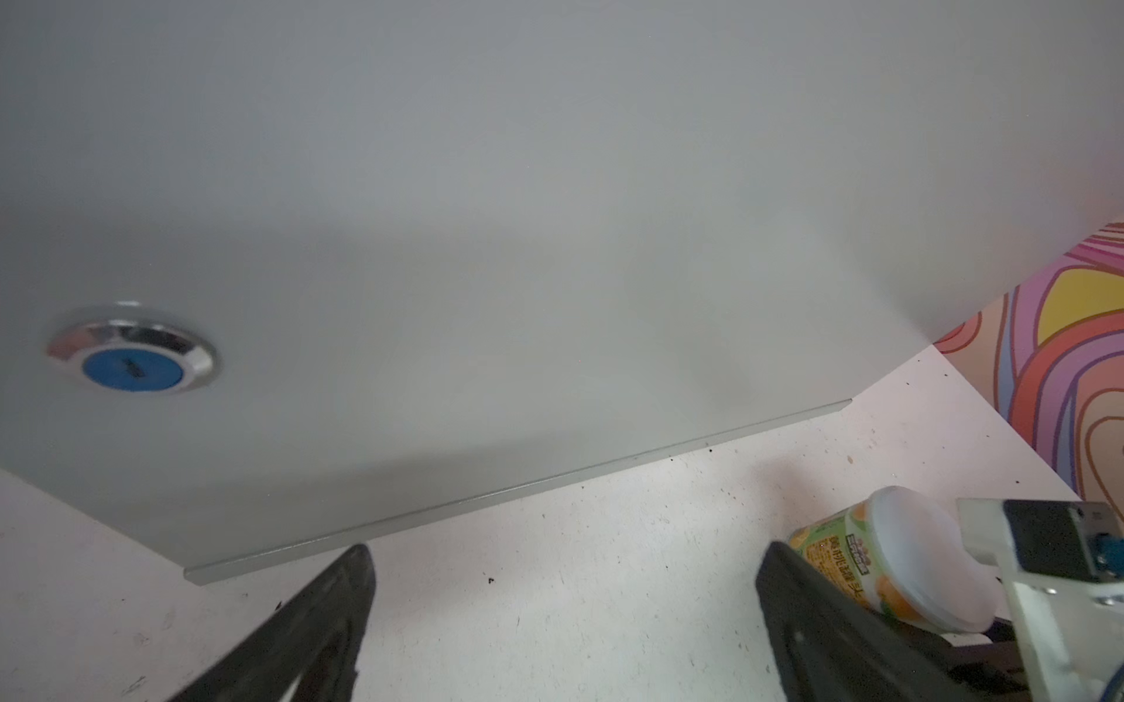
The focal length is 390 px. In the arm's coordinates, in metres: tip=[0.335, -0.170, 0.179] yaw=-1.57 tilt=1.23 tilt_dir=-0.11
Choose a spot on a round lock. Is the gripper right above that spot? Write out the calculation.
Round lock: pixel (130, 358)
Spot straight below the gripper: (469, 661)
Offset right in the picture ≈ -0.102 m
Offset up in the picture ≈ 0.031 m
Picture right, in the arm's axes = (cos(yaw), sin(yaw)) = (cos(-1.57), sin(-1.57)) = (0.001, -1.000)
Picture up, in the arm's axes = (-sin(yaw), cos(yaw)) = (1.000, 0.001)
Move = offset right · picture right + offset up · picture up = -0.102 · (0.001, -1.000) + 0.031 · (1.000, 0.001) = (0.031, 0.102) m
New position = tip + move = (0.335, -0.170) + (0.031, 0.102) = (0.366, -0.068) m
Distance to move = √(0.031² + 0.102²) = 0.107 m
Lined up (within 0.02 m)? 0.107 ≥ 0.02, so no
